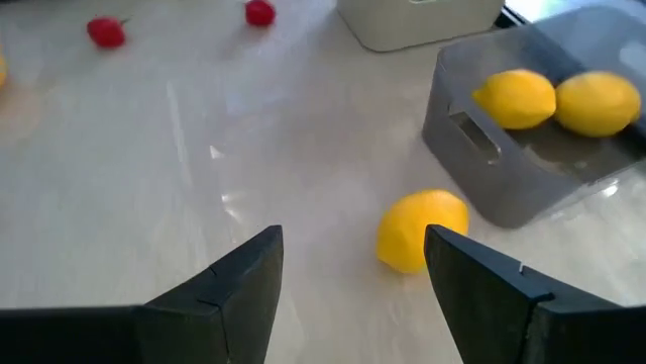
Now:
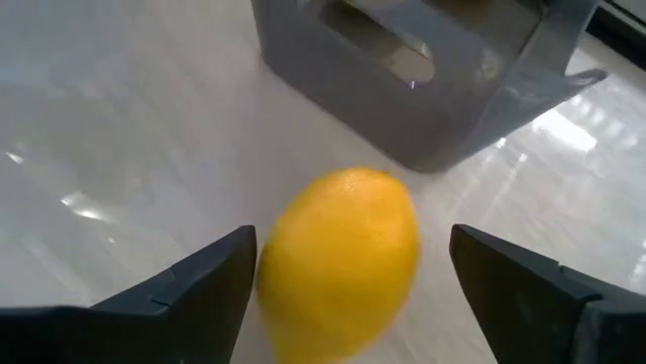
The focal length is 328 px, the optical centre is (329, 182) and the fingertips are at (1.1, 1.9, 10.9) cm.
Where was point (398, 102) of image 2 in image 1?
[483, 173]
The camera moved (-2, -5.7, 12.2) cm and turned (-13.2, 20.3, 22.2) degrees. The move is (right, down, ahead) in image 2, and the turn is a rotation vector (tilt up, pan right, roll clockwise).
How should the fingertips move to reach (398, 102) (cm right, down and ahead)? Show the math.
In image 1: (483, 173)
Lens distortion: small
Corrected for the turn = (483, 173) rotated by (13.2, -20.3, -22.2) degrees = (335, 67)
Disparity in x = 335 − 398 = -63 px
Pixels from centre = 335 − 329 = 6 px
Depth = (focal length × move right − pixels from centre × move ahead) ÷ disparity = (328 × (-2) − 6 × 12.2) ÷ (-63) = (-656 − 73.2) ÷ (-63) = -729.2 ÷ (-63) = 11.6 cm
Right of the camera = (x − centre x) × depth ÷ focal length = (398 − 329) × 11.6 ÷ 328 = 2.4 cm
Down from the camera = (y − centre y) × depth ÷ focal length = (102 − 182) × 11.6 ÷ 328 = -2.8 cm
Offset = (right, down, depth) − fingertips = (2.4, -2.8, 11.6) − (1.1, 1.9, 10.9) = (1.3, -4.7, 0.7) cm
Would the fingertips close on that exact spot? no
